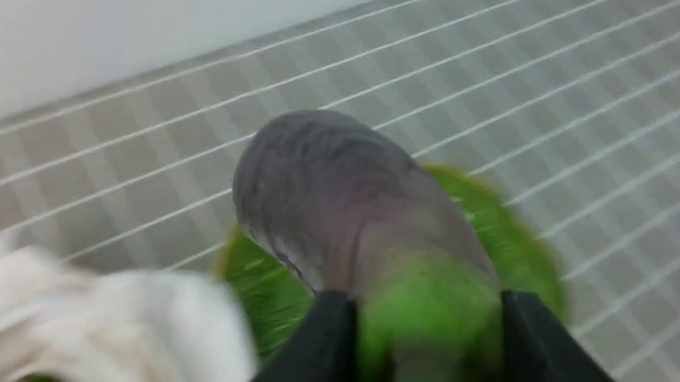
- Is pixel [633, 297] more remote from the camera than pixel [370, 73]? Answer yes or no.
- no
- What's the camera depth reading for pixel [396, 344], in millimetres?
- 98 mm
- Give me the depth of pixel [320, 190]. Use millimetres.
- 136 mm
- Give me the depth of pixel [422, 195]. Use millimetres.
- 125 mm
